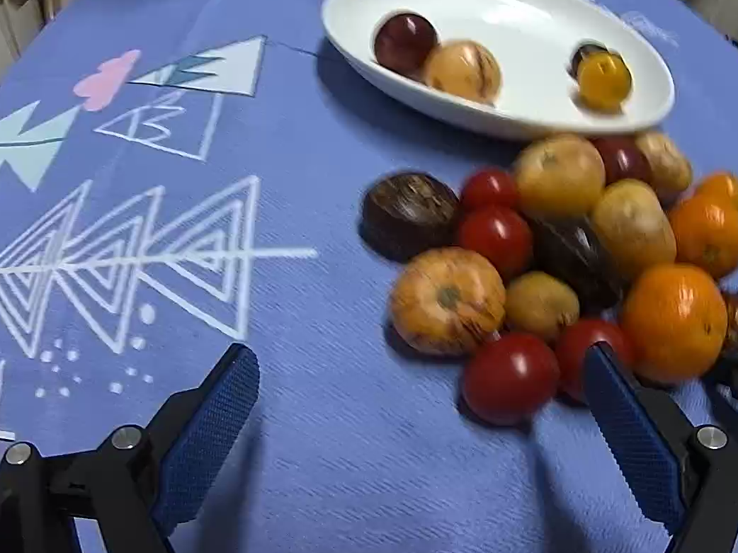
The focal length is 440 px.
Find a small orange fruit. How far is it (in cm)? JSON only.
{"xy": [673, 316], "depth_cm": 13.7}
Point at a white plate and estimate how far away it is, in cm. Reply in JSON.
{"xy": [527, 22], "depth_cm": 35.8}
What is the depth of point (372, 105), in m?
0.258
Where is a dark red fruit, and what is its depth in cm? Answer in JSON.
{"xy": [405, 41], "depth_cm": 24.1}
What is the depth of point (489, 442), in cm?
13.8
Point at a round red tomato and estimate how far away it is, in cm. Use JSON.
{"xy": [511, 377], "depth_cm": 13.0}
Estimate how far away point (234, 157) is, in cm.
21.7
